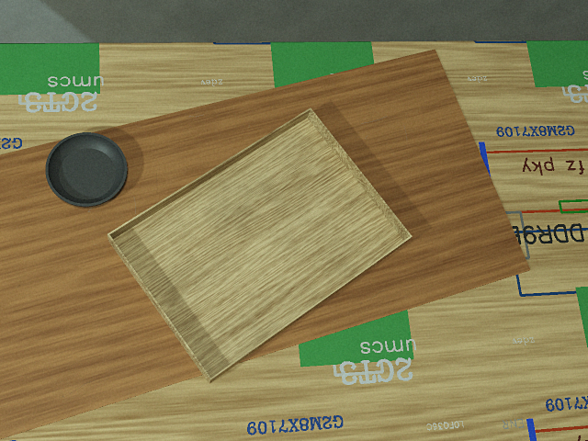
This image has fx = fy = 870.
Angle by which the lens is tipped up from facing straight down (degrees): 21
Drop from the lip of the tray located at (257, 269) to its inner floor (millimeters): 18
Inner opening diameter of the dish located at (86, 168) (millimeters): 68
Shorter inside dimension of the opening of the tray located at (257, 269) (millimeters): 156
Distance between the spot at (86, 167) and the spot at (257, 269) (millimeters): 185
